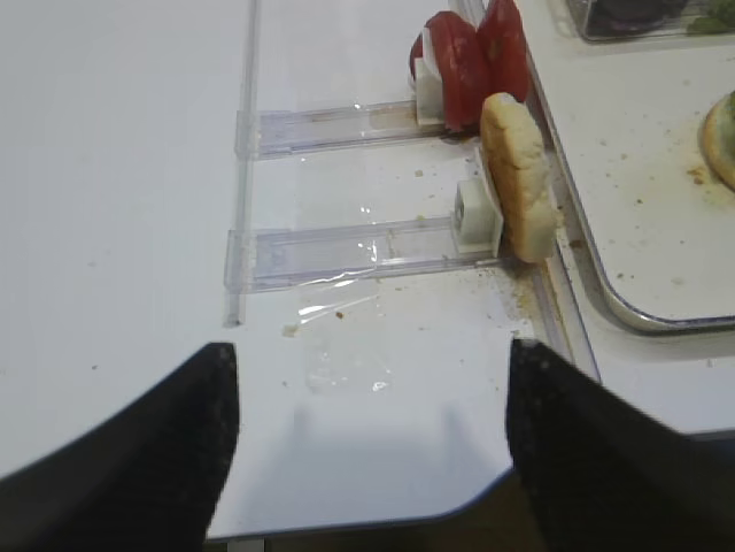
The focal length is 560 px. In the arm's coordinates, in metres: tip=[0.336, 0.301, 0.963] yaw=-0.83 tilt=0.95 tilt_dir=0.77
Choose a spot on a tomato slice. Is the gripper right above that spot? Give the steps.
Tomato slice: pixel (501, 37)
Spot straight below the gripper: (384, 503)
Error right in the picture: about 0.075 m
Error up in the picture: about 0.245 m
Picture right, in the arm's axes = (cos(yaw), sin(yaw)) = (cos(-0.83), sin(-0.83)) = (0.675, -0.738)
Picture up, in the arm's axes = (-sin(yaw), cos(yaw)) = (0.738, 0.675)
Move = error right * picture right + error up * picture up = 0.075 * (0.675, -0.738) + 0.245 * (0.738, 0.675) = (0.231, 0.110) m
Target = tip + move = (0.336, 0.301) + (0.231, 0.110) = (0.567, 0.411) m
Length of the move = sqrt(0.231^2 + 0.110^2) = 0.256 m
Lined up (within 0.02 m)? 0.256 >= 0.02, so no
